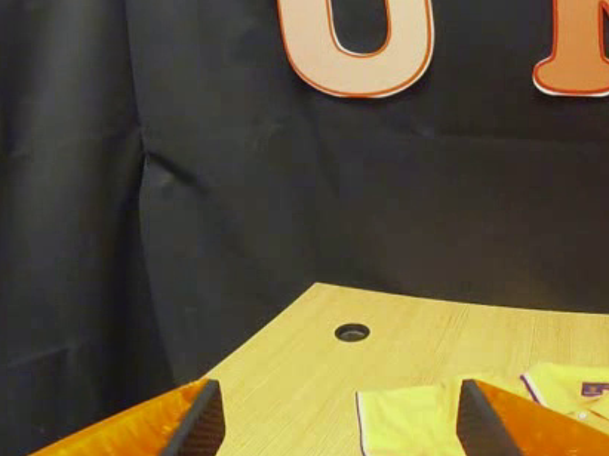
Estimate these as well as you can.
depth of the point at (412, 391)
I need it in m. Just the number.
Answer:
0.550
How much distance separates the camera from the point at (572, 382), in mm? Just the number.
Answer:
499
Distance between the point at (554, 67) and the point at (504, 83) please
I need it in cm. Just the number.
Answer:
7.6
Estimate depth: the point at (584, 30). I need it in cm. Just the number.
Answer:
47.5
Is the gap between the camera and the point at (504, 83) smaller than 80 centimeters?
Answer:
yes
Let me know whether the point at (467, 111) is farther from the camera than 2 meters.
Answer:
no
